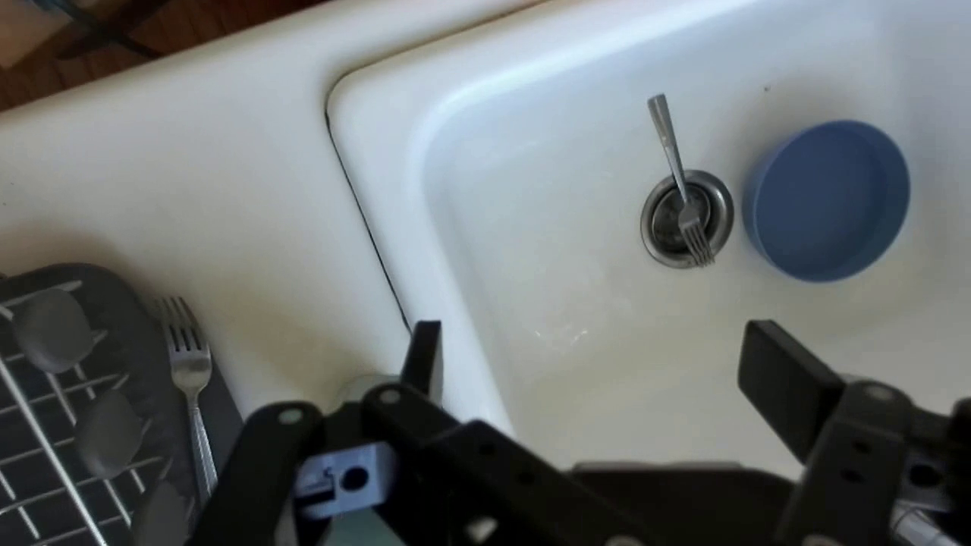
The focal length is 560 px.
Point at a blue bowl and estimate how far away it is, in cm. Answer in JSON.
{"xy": [831, 200], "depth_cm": 59.1}
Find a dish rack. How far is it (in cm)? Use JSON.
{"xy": [46, 447], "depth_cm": 32.8}
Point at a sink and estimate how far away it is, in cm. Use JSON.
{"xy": [532, 227], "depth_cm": 54.5}
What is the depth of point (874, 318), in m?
0.62
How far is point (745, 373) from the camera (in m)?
0.16
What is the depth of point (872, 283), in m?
0.61
